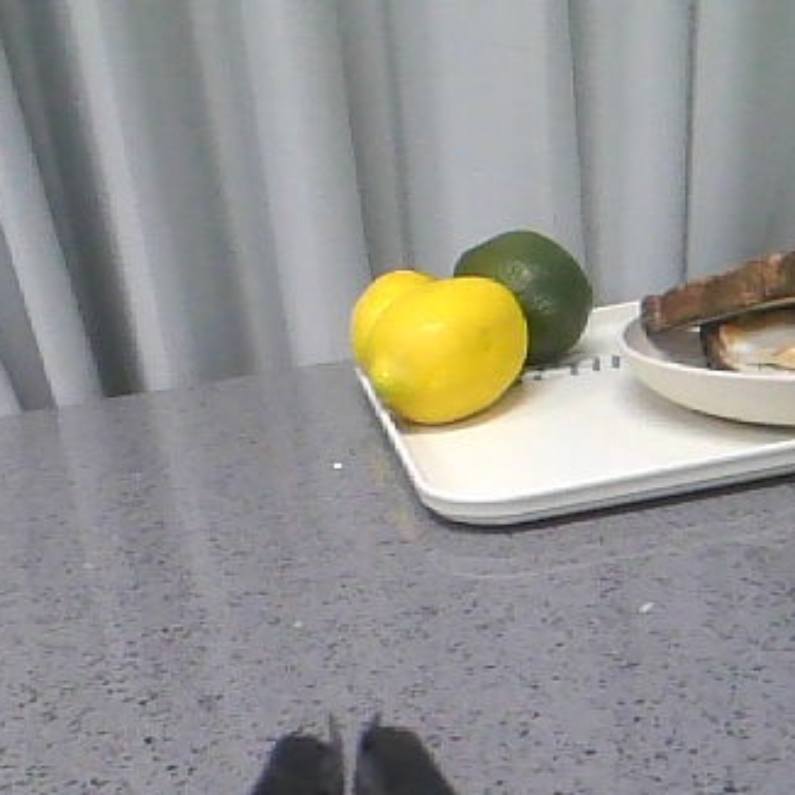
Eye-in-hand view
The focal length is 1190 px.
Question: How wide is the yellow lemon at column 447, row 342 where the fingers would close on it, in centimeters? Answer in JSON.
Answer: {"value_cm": 7.4}

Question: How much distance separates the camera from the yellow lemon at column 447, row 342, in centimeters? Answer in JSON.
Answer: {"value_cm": 52.3}

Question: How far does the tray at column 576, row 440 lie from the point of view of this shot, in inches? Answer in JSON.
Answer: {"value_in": 19.9}

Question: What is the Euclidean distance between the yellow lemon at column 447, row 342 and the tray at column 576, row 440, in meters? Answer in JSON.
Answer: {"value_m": 0.071}

